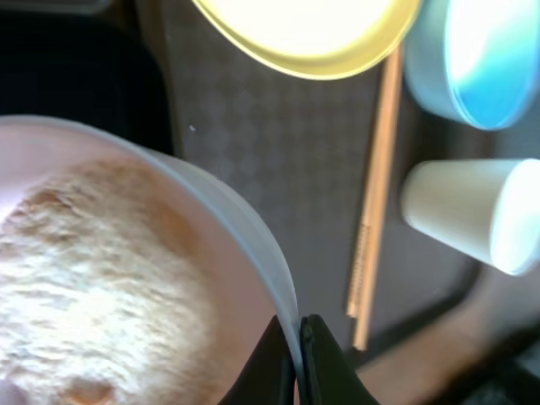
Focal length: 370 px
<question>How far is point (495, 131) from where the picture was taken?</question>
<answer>~329 millimetres.</answer>
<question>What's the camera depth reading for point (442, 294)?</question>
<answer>~347 millimetres.</answer>
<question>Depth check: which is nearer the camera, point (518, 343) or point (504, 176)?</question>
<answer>Point (504, 176).</answer>
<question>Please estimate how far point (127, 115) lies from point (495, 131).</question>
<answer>~319 millimetres.</answer>
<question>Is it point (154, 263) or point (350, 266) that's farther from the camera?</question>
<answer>Point (350, 266).</answer>
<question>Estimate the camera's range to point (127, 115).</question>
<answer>~179 millimetres.</answer>
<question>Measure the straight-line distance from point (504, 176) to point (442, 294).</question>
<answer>~171 millimetres.</answer>
